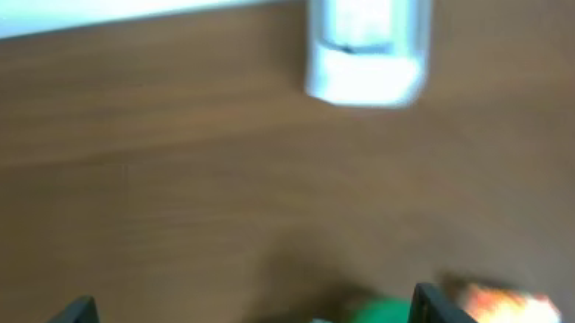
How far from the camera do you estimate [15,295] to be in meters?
0.43

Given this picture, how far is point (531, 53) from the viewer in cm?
53.8

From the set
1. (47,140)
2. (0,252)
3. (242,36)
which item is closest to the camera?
(0,252)

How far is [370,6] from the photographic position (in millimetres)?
449

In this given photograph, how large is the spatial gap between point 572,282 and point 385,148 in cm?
21.4

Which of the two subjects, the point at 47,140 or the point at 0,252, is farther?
the point at 47,140

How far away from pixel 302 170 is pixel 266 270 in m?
0.10

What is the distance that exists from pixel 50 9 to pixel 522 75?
0.50 meters

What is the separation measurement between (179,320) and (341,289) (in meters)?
0.15

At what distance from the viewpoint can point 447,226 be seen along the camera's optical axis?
0.48 meters

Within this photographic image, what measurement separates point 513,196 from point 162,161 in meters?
0.35

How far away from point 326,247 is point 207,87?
20.4cm

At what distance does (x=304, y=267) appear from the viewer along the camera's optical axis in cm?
46.4

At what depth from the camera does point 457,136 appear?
508 mm

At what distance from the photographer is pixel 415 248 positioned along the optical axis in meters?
0.48

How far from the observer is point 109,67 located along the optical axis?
0.50m

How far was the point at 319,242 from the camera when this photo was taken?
47.0 cm

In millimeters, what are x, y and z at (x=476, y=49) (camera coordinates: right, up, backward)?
(204, 122, -535)

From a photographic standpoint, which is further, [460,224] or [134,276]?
[460,224]

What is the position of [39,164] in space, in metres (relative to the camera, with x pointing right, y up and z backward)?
(-0.254, -0.003, -0.467)

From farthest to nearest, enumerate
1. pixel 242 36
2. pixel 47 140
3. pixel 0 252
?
pixel 242 36
pixel 47 140
pixel 0 252

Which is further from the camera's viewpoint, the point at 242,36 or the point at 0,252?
the point at 242,36

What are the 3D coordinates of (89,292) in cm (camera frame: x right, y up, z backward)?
(-18.9, -12.5, -44.1)
